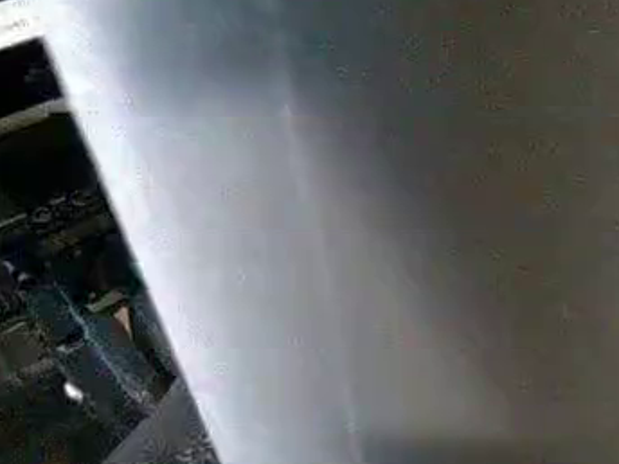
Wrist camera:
Operator: depth from camera for the tube @ <436, 220>
Report lengths in cm. No need to be exact. Format: JSON
Robot: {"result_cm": 4}
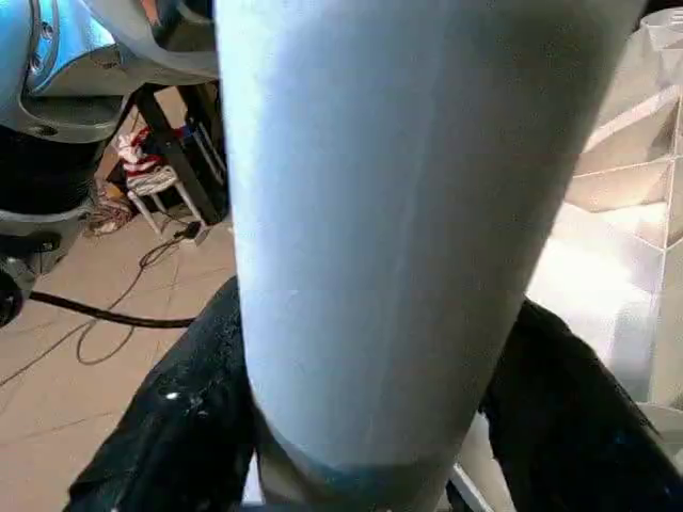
Operator: depth from camera for point <621, 432>
Report lengths in cm. No need to be exact. Format: JSON
Robot: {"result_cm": 6}
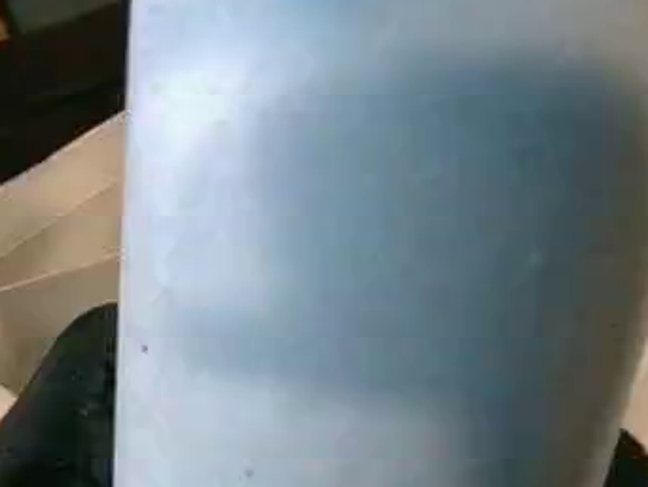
Operator: depth from camera for point <14, 448>
Report lengths in cm. No need to be exact. Format: JSON
Robot: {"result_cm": 7}
